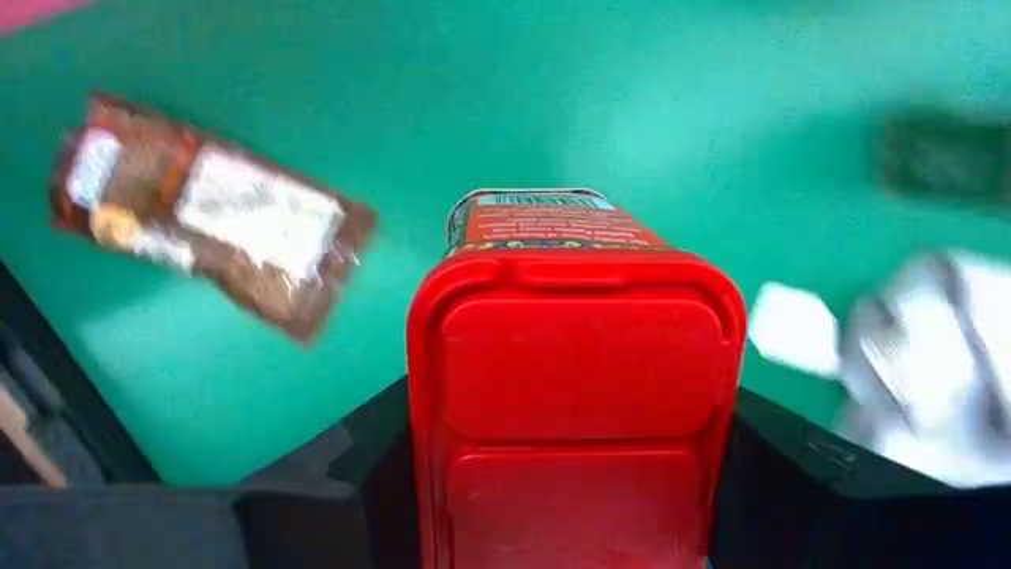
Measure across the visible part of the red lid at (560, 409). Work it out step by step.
Physical size ≈ 4.7 cm
Edges: (411, 409), (732, 409)
Apparent size = 732 - 411 = 321 px
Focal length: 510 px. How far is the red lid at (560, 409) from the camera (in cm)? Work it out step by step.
Depth = focal length · physical size / apparent size = 510 · 4.7 / 321 = 7.5 cm
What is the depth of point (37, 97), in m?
0.221
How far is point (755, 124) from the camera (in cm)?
26.1
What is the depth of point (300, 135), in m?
0.238
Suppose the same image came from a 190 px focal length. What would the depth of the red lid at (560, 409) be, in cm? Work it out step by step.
Depth = focal length · physical size / apparent size = 190 · 4.7 / 321 = 2.8 cm
